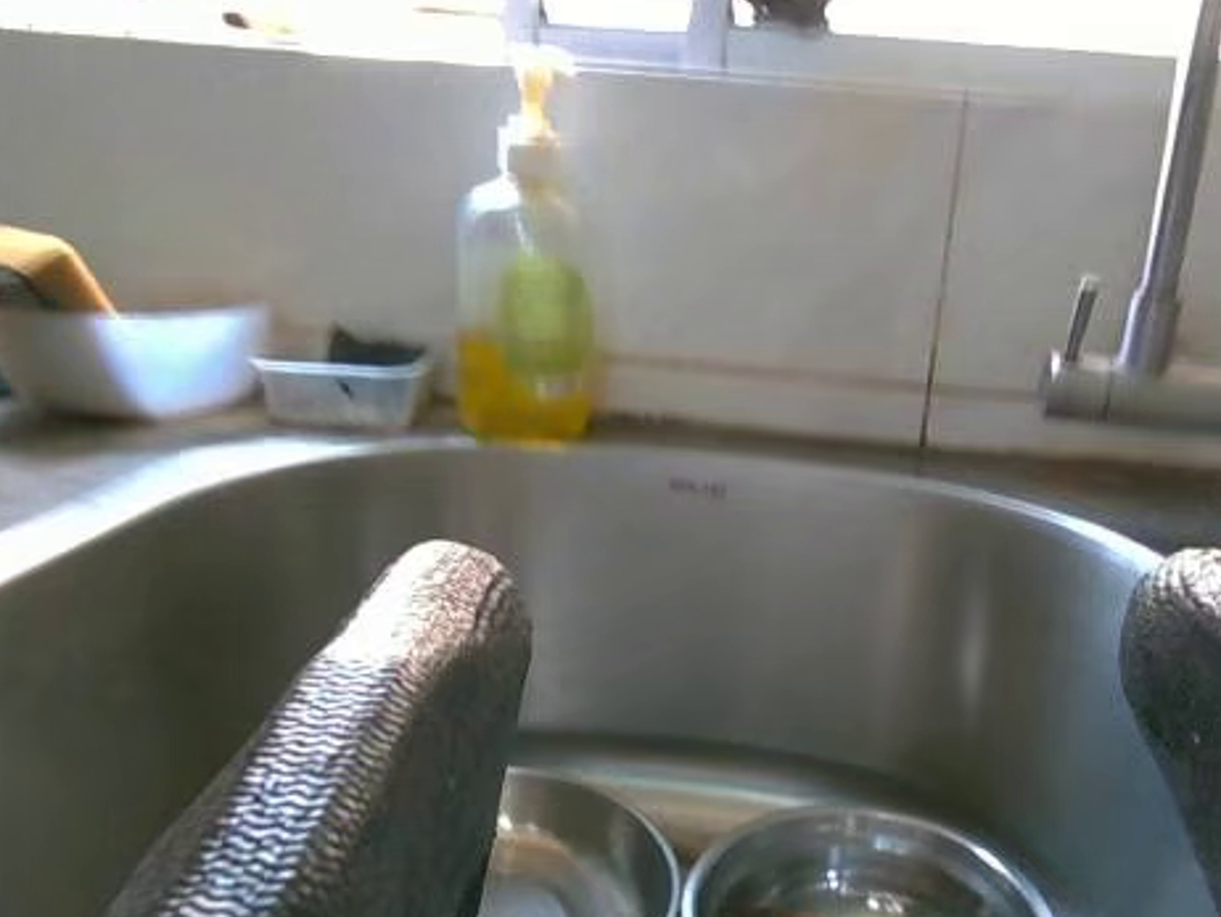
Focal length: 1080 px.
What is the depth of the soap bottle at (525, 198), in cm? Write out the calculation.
Physical size ≈ 19.0 cm
Opposite edges: (525, 48), (525, 437)
Size in the image = 437 - 48 = 389 px
Distance = focal length * physical size / size in the image = 1080 * 19.0 / 389 = 52.8 cm
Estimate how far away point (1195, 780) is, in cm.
9.1
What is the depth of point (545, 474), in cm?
55.5
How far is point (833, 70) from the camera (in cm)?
60.9
